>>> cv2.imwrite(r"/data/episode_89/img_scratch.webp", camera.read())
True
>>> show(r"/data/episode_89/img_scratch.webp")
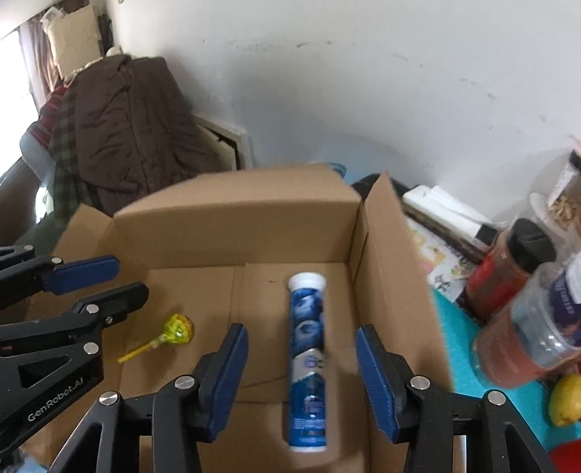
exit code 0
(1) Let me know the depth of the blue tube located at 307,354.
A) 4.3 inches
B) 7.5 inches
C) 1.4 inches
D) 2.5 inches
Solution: B) 7.5 inches
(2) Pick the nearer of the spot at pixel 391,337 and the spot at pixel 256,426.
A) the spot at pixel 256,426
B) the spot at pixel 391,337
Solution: B) the spot at pixel 391,337
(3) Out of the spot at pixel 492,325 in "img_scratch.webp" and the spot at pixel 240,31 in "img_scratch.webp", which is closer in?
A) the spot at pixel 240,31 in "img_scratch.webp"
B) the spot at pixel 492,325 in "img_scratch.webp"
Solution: B) the spot at pixel 492,325 in "img_scratch.webp"
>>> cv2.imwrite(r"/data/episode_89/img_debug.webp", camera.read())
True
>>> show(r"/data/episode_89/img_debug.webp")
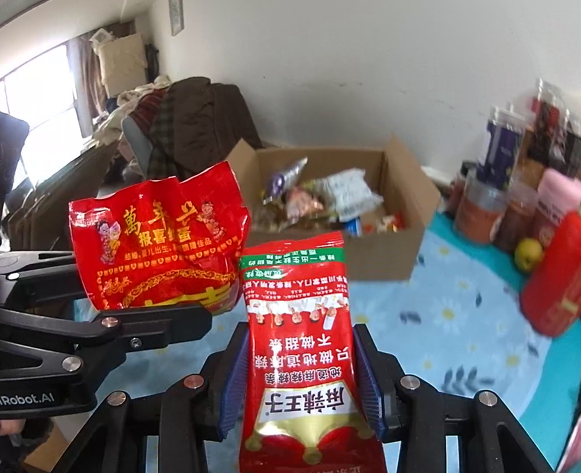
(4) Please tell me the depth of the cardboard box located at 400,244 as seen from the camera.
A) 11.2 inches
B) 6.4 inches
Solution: A) 11.2 inches
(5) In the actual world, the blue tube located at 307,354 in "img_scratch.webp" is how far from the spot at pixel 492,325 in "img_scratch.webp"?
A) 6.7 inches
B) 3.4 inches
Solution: A) 6.7 inches
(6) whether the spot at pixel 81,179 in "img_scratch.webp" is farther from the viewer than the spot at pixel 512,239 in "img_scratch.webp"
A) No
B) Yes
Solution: B) Yes
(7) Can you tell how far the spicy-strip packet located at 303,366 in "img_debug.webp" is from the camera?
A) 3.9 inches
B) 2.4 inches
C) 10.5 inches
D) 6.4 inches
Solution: A) 3.9 inches
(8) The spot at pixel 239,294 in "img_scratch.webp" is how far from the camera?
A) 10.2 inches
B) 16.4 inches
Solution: A) 10.2 inches
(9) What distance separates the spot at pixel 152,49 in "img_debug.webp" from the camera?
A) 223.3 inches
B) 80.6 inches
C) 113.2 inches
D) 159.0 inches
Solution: B) 80.6 inches
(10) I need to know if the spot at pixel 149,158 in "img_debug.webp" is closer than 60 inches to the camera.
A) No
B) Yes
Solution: B) Yes
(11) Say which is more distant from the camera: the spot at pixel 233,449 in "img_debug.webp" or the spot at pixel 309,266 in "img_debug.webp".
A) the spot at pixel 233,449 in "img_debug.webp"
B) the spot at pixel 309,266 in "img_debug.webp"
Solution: A) the spot at pixel 233,449 in "img_debug.webp"
